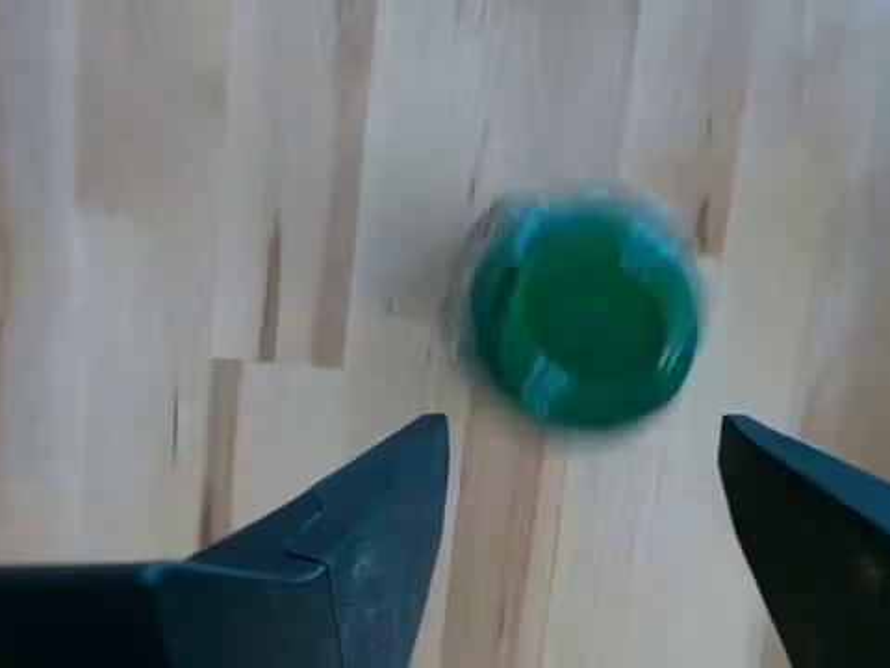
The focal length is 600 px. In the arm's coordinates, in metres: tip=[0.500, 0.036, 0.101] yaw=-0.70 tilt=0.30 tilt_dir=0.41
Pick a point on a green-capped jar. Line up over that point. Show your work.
Green-capped jar: at (579, 329)
Where the gripper would land: (587, 439)
Gap right in the picture: about -0.002 m
Gap up in the picture: about 0.019 m
Picture right, in the arm's axes = (cos(yaw), sin(yaw)) = (cos(-0.70), sin(-0.70)) = (0.765, -0.644)
Picture up, in the arm's axes = (-sin(yaw), cos(yaw)) = (0.644, 0.765)
Move = gap right * picture right + gap up * picture up = -0.002 * (0.765, -0.644) + 0.019 * (0.644, 0.765) = (0.011, 0.016) m
Goal = tip + move = (0.500, 0.036) + (0.011, 0.016) = (0.511, 0.052) m
Distance to move = sqrt(0.011^2 + 0.016^2) = 0.019 m
Lined up before moving (within 0.02 m)? 0.019 < 0.02, so yes
